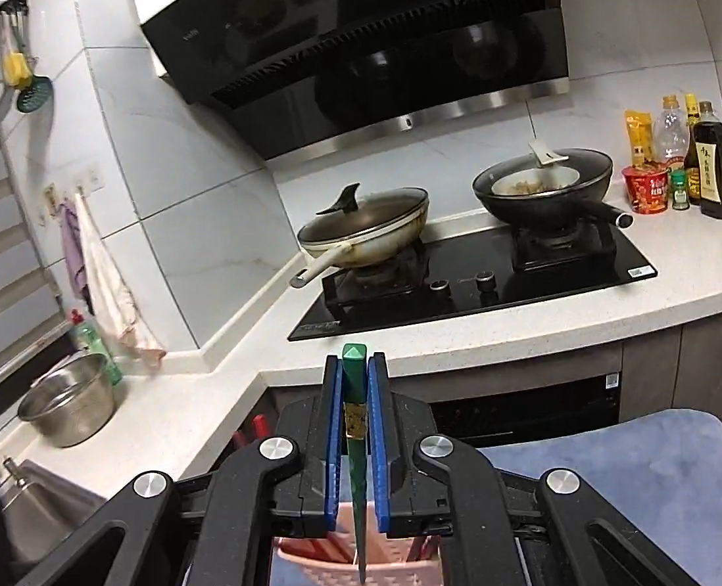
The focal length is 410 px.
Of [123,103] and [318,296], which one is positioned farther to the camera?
[318,296]

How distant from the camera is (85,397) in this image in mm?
694

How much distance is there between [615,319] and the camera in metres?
0.55

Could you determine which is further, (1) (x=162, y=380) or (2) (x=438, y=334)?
(1) (x=162, y=380)

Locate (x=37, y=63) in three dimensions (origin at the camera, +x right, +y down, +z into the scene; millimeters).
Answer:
(-762, -524, 610)

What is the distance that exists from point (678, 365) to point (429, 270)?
0.60 metres

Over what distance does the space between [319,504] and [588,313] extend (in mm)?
649

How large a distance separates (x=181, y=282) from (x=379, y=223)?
1.447 feet

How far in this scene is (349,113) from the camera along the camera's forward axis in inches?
38.70

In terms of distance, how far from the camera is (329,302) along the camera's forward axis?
0.94 m

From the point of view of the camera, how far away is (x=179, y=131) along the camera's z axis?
846 millimetres

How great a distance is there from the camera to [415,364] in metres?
0.68

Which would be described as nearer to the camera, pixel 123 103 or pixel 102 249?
pixel 123 103

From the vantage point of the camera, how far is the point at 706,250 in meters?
0.59

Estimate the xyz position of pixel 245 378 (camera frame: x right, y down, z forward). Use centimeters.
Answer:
(-22.8, 17.1, 77.6)

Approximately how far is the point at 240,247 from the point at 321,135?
1.224ft

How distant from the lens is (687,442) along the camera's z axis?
354mm

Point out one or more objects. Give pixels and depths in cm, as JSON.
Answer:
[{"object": "green chopstick", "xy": [354, 418], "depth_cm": 11.8}, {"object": "steel bowl", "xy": [72, 408], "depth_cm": 66.8}]
